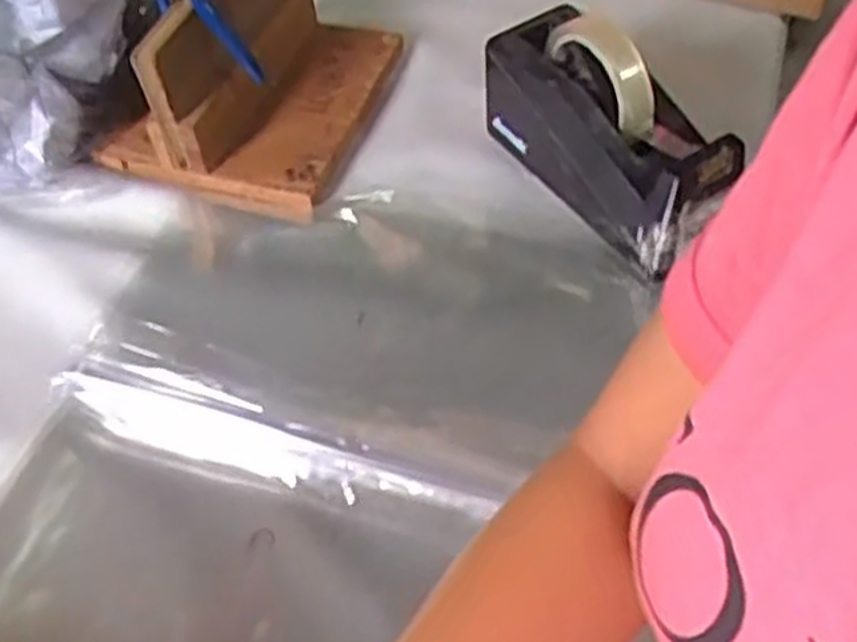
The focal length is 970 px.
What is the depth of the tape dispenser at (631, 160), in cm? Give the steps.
Opposite edges: (496, 34), (705, 222)
True span ≈ 20.0 cm
Span in the image = √((705 − 496)² + (222 − 34)²) = 281 px
Depth = focal length × true span ÷ span in the image = 970 × 20.0 ÷ 281 = 69.0 cm
